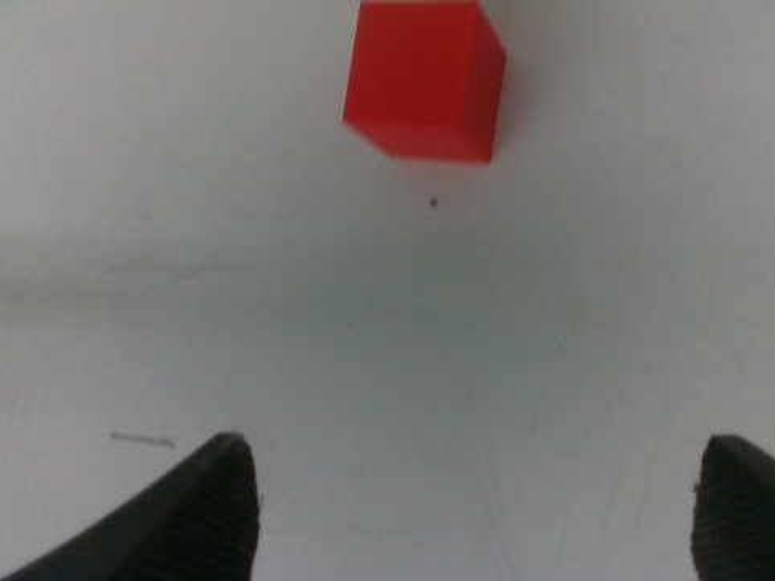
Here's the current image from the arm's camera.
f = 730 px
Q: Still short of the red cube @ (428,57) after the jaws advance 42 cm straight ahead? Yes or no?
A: no
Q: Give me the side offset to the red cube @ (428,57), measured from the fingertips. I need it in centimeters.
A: 1.0 cm to the left
